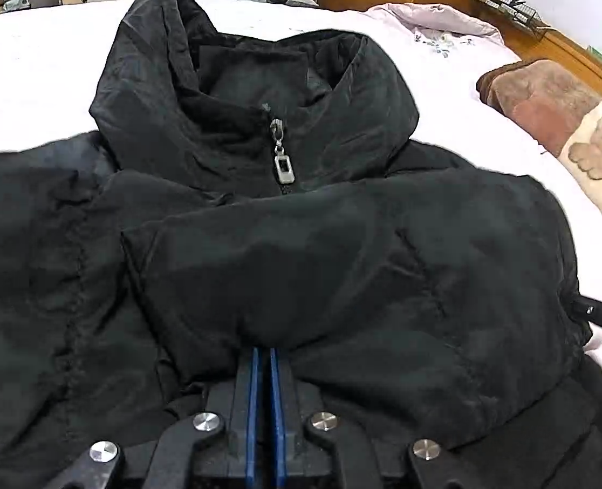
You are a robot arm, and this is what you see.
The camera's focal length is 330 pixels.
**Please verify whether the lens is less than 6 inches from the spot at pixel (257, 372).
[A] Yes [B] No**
A

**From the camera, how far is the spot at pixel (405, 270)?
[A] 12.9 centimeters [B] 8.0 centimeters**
A

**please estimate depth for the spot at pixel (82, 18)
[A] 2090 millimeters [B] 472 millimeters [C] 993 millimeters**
B

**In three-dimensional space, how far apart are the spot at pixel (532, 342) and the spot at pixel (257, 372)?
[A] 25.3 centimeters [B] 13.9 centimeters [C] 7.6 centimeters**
B

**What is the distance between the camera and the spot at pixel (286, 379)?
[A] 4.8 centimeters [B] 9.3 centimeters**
B

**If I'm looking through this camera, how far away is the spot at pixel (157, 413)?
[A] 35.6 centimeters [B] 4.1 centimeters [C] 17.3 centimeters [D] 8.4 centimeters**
D

